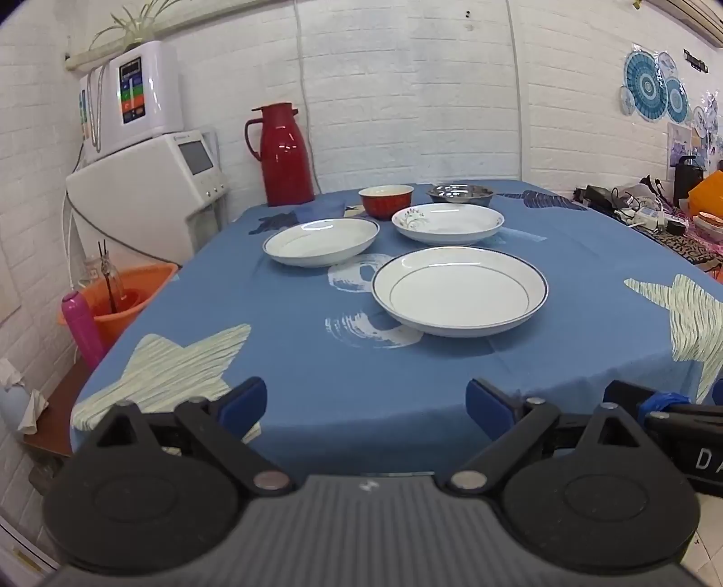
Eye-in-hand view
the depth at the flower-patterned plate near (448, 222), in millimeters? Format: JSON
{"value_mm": 566}

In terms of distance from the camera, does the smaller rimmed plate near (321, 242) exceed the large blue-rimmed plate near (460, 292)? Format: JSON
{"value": true}

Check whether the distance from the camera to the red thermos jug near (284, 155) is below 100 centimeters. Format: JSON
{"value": true}

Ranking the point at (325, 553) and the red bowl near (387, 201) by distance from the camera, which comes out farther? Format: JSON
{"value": "red bowl near (387, 201)"}

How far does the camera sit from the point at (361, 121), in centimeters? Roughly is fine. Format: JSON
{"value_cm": 89}

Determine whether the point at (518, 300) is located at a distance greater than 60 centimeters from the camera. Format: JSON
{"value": false}

